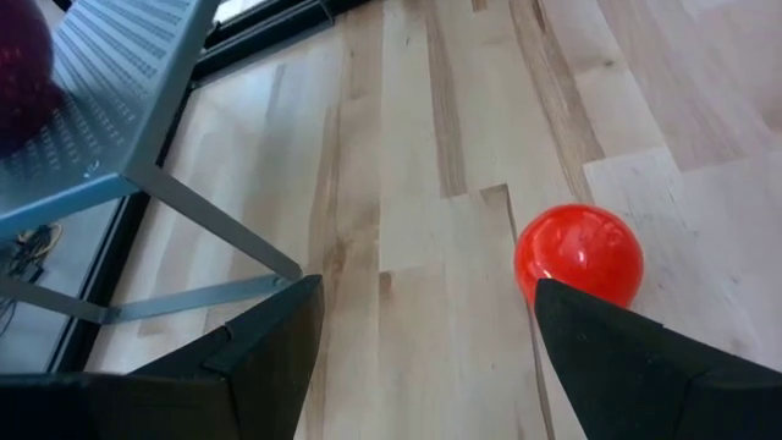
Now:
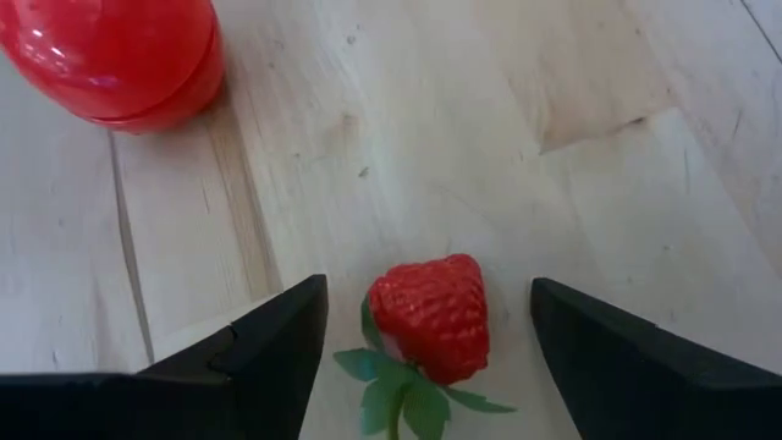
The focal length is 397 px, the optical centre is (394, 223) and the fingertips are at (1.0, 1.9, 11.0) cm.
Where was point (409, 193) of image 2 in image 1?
out of view
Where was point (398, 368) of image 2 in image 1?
out of view
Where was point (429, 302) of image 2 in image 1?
out of view
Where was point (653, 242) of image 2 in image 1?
out of view
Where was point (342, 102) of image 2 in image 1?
[732, 329]
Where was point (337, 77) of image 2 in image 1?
[724, 307]
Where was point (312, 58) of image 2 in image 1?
[698, 286]
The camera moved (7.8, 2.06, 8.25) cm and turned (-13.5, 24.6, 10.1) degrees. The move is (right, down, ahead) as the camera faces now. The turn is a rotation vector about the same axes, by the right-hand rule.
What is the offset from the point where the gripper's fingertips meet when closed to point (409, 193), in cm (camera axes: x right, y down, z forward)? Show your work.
Match in image 1: out of view, so can't triangulate
Depth ≈ 12.0 cm
Right of the camera = (x - centre x) · depth / focal length = (409 - 394) · 12.0 / 397 = 0.5 cm
Down from the camera = (y - centre y) · depth / focal length = (193 - 223) · 12.0 / 397 = -0.9 cm
Offset = (right, down, depth) - fingertips = (0.5, -0.9, 12.0) - (1.0, 1.9, 11.0) = (-0.5, -2.8, 1.0) cm
Is that point where the fingertips would close? no
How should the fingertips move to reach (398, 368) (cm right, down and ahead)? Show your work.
Match in image 1: out of view, so can't triangulate
Depth ≈ 9.2 cm
Right of the camera = (x - centre x) · depth / focal length = (398 - 394) · 9.2 / 397 = 0.1 cm
Down from the camera = (y - centre y) · depth / focal length = (368 - 223) · 9.2 / 397 = 3.4 cm
Offset = (right, down, depth) - fingertips = (0.1, 3.4, 9.2) - (1.0, 1.9, 11.0) = (-0.9, 1.5, -1.8) cm
Is that point where the fingertips would close? yes
